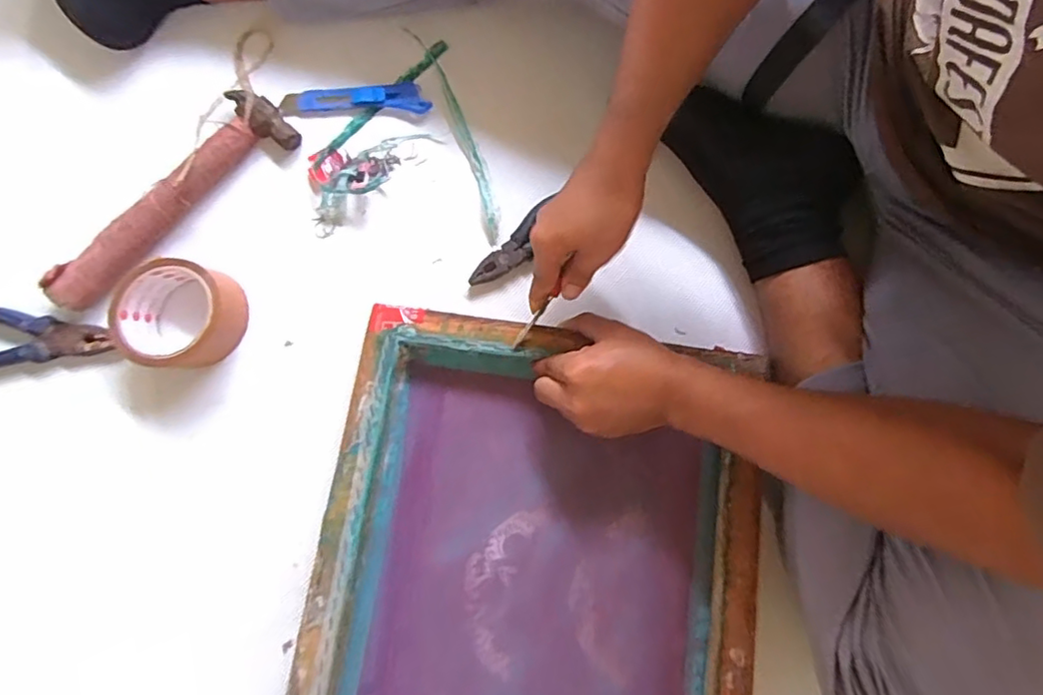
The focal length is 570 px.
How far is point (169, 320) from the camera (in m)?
0.49
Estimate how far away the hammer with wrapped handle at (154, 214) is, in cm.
55.4
